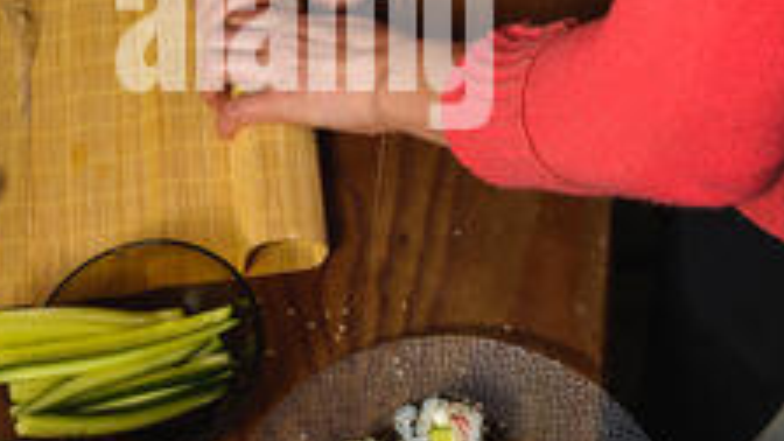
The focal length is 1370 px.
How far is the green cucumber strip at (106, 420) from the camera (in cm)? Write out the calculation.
Opposite edges: (13, 429), (214, 402)
Actual size ≈ 16.2 cm
Apparent size = sqrt((214 - 13)^2 + (429 - 402)^2) = 203 px
Depth = focal length * actual size / apparent size = 1370 * 16.2 / 203 = 109.3 cm
